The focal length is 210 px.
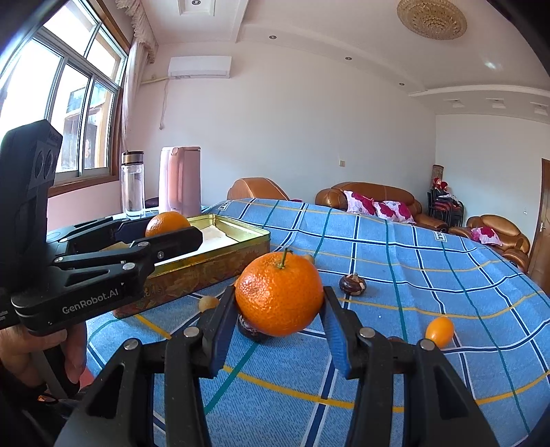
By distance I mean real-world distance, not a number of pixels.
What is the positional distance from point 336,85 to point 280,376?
342.9 cm

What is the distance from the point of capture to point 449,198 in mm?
2835

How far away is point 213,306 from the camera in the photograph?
0.702 ft

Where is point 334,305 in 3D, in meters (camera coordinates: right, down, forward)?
(0.027, 0.032, 0.093)

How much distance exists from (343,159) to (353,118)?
69.2 cm

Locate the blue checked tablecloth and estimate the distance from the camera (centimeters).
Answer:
[395, 248], 42.6 centimeters

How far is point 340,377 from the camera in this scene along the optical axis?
0.149 m

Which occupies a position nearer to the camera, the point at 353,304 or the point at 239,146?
the point at 353,304

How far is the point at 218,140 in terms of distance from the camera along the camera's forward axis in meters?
2.348

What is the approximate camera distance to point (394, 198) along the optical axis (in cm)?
292.7

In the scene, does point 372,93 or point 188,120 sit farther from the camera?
point 372,93

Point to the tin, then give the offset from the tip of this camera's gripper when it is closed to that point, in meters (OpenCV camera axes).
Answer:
(220, 261), offset (-0.082, -0.002, 0.160)

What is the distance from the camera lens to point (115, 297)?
7.6 centimetres

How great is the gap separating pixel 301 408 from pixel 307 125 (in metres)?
2.985

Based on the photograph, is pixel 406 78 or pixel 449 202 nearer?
pixel 406 78

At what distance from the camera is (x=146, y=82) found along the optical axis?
67.87 inches

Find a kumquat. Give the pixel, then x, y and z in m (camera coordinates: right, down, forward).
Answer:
(439, 331), at (0.174, 0.102, 0.159)

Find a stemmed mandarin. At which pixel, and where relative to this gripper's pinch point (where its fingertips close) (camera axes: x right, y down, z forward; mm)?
(279, 298), offset (0, -9, -38)

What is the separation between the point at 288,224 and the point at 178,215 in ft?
1.317

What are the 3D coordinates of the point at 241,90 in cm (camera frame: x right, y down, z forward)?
(-46.0, -185.9, 219.1)

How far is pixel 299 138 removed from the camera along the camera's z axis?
2.614m
